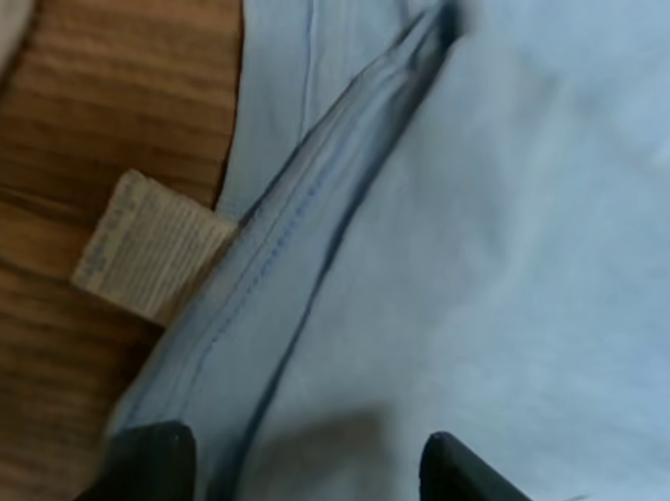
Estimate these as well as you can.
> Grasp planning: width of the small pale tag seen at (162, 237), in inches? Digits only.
1.0
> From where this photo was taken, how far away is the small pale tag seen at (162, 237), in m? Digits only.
0.107
